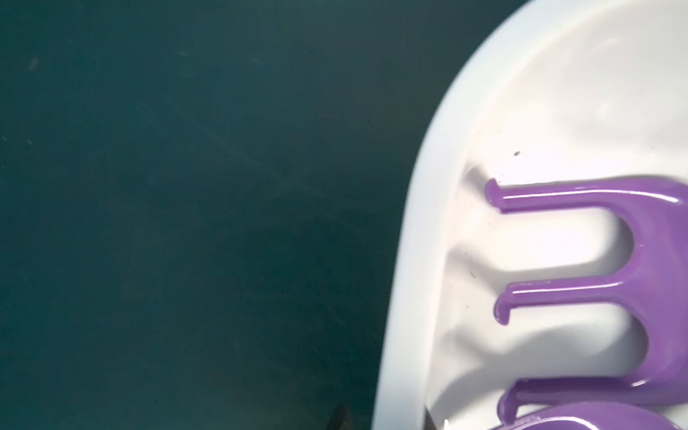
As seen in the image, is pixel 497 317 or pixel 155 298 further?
pixel 155 298

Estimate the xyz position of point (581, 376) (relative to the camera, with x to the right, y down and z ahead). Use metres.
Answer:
(0.076, 0.048, 0.099)

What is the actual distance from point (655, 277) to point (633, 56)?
63 mm

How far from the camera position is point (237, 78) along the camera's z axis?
5.35 inches

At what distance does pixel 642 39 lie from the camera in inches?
2.61

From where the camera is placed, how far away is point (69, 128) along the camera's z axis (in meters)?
0.147

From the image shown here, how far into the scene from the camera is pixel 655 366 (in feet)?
0.307

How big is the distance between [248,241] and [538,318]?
0.105 m

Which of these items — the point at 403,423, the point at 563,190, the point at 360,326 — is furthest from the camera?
the point at 360,326

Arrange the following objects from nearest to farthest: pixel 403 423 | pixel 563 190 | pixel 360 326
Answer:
pixel 403 423 < pixel 563 190 < pixel 360 326

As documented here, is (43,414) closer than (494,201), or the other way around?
(494,201)

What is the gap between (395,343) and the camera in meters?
0.070

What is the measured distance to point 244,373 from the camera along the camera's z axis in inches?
5.13

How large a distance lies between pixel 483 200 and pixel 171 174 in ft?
0.386

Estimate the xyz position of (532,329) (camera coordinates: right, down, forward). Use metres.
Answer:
(0.061, 0.035, 0.102)

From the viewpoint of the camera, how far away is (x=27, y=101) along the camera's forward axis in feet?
0.495

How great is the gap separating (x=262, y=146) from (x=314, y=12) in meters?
0.054

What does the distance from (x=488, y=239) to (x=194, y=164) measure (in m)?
0.113

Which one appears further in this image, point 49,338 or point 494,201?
point 49,338

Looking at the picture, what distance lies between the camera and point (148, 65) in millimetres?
143

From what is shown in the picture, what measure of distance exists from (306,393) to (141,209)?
0.300 feet

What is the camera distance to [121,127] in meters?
0.143

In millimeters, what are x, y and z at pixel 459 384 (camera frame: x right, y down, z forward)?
(37, 50, 104)
